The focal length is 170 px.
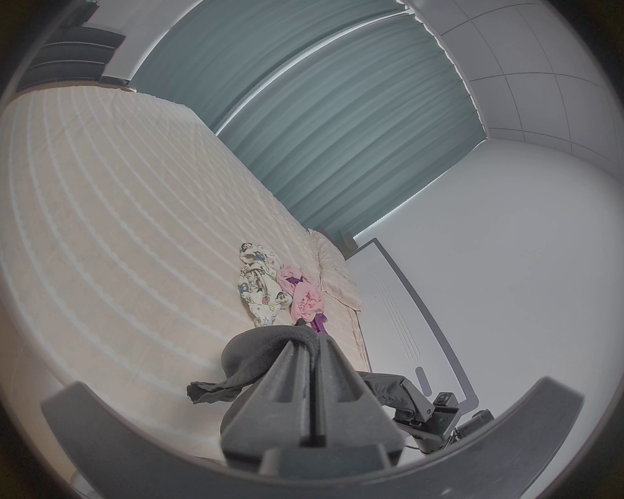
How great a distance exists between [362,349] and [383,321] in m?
0.218

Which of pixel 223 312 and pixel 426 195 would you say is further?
pixel 426 195

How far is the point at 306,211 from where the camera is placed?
1.776m

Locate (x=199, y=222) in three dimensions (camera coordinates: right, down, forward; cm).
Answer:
(-37.7, -8.9, 50.1)

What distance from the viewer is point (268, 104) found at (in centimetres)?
120.7

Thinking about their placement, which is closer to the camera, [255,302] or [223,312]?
[223,312]

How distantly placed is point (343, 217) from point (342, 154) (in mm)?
662

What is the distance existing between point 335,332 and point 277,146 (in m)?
1.581

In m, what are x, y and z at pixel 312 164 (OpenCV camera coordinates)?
(0.014, -0.818, 1.517)

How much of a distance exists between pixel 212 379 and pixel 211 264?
30.8 cm

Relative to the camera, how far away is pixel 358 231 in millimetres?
1935

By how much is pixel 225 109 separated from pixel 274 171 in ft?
2.549

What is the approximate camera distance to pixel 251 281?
51.7cm

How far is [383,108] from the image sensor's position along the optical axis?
123.1cm

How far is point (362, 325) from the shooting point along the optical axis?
103.2 cm

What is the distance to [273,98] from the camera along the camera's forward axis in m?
1.182

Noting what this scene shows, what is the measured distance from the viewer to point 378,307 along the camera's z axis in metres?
1.054

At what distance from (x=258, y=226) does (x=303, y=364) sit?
829mm

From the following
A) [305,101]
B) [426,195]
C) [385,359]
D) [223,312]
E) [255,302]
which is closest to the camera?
[223,312]

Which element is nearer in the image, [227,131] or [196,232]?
[196,232]

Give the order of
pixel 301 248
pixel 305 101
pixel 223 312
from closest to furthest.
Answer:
pixel 223 312 < pixel 301 248 < pixel 305 101

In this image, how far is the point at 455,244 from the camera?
0.951 metres

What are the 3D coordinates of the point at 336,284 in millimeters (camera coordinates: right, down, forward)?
(157, 218, 1037)
